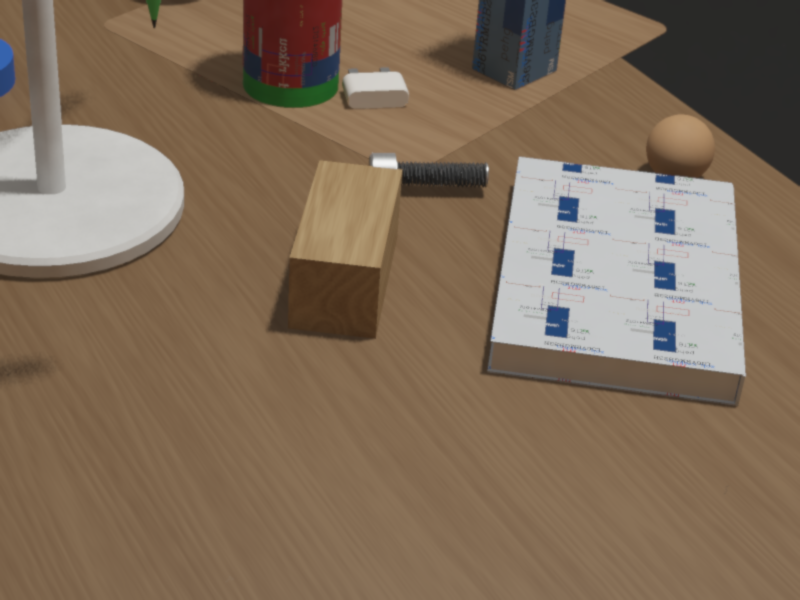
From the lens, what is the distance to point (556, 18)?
3.576 ft

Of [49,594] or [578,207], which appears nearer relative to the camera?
[49,594]

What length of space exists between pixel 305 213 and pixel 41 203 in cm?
16.4

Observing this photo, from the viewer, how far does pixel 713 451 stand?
795 millimetres

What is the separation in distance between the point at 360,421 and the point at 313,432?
0.025 m

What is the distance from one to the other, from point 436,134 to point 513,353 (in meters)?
0.251

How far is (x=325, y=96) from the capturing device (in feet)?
3.480

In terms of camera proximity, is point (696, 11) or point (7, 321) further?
point (696, 11)

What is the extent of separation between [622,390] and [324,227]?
0.181m

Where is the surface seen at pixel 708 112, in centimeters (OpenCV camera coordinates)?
(47.8, -29.1, 245.7)

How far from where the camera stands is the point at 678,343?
832mm

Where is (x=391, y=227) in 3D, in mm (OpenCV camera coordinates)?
(-5, -40, 875)

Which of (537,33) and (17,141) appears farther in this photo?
(537,33)

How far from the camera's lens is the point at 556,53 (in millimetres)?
1110

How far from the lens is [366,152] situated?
101.3 cm

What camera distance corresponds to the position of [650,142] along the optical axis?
99.2 cm

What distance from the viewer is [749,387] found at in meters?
0.839
